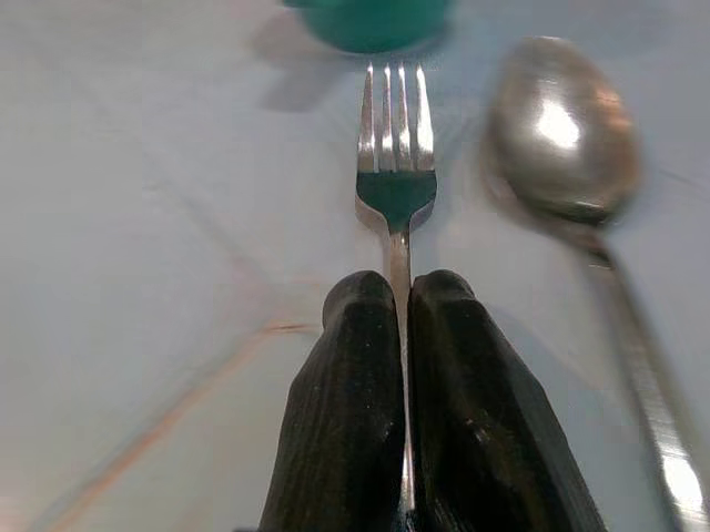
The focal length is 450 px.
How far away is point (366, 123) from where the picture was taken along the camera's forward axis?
0.156m

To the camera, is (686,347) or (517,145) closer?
(686,347)

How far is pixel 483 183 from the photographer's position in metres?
0.134

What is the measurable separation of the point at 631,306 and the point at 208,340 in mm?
99

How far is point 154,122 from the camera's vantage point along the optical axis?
173mm

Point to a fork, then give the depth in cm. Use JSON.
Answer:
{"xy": [396, 176], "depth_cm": 14.0}

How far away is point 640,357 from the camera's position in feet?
0.311

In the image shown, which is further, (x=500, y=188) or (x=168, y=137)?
(x=168, y=137)

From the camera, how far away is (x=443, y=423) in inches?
2.55

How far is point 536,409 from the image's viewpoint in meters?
0.063

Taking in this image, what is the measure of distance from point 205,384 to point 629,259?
0.106 meters

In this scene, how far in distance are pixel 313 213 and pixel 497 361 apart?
0.259 ft

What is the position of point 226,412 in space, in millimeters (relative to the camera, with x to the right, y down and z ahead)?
(-28, 34, 97)

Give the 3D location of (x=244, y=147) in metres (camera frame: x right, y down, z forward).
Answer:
(-0.039, -0.038, 0.157)

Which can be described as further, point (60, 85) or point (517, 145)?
point (60, 85)

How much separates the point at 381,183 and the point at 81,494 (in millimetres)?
105

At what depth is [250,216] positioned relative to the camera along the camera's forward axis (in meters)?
0.134

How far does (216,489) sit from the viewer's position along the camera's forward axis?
8.7 cm
